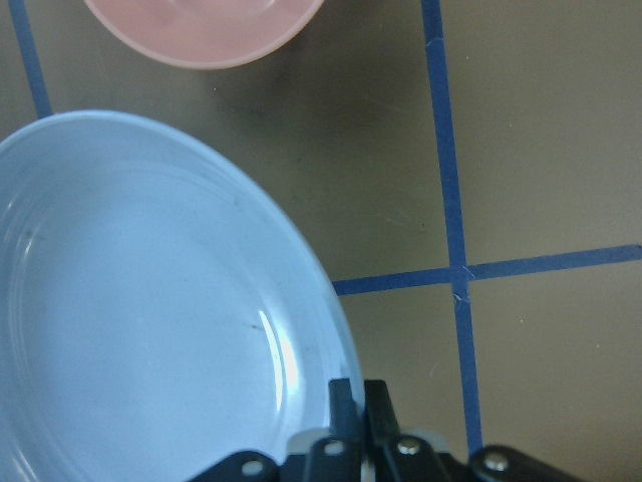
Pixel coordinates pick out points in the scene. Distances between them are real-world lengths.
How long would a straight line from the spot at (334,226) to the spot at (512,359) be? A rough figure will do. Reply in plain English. Somewhere around 14 centimeters.
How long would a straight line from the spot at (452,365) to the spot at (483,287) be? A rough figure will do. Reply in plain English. Somewhere around 5 centimeters.
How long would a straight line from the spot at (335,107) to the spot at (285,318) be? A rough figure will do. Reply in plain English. Somewhere around 14 centimeters.
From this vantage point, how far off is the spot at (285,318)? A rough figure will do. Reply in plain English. It's 17 centimeters away.
